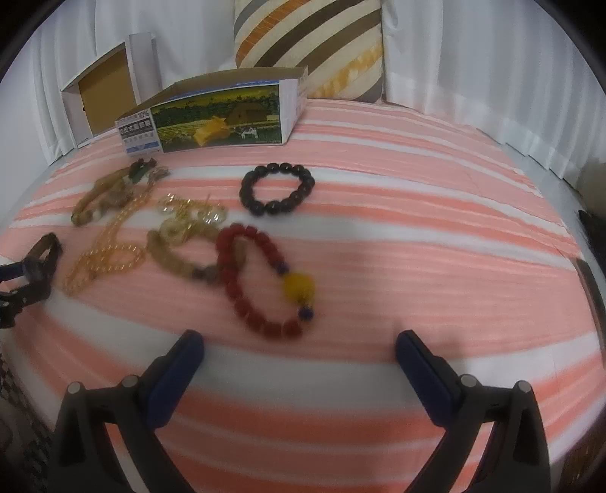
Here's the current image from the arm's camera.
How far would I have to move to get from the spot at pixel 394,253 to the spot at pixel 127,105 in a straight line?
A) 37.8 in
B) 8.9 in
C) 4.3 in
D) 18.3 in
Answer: A)
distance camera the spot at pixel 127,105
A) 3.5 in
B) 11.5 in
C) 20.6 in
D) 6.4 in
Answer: C)
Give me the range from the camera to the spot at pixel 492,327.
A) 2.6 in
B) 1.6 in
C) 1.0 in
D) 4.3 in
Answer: D)
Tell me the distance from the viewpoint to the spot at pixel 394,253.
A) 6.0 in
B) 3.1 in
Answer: A)
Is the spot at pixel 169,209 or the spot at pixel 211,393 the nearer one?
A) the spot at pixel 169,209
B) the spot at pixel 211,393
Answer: B)
